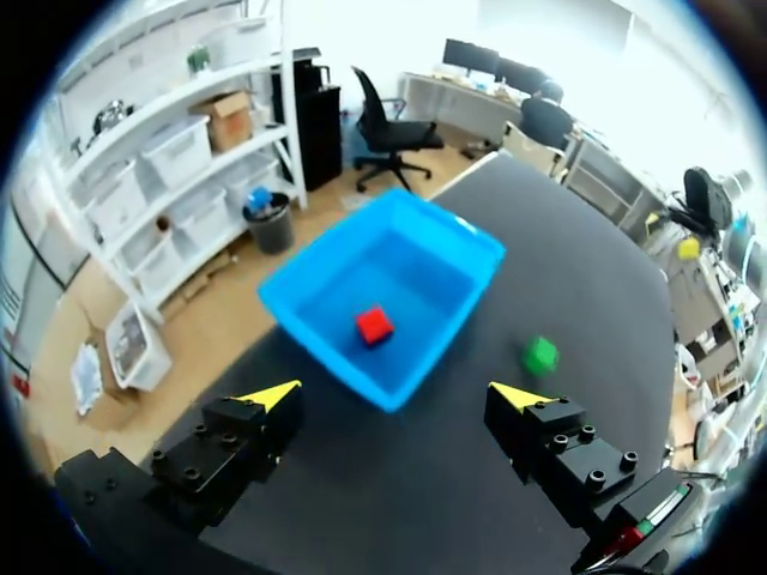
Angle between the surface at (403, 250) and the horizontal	2°
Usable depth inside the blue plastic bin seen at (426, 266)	0.069 meters
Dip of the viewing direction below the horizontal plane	55°
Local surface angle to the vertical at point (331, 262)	4°
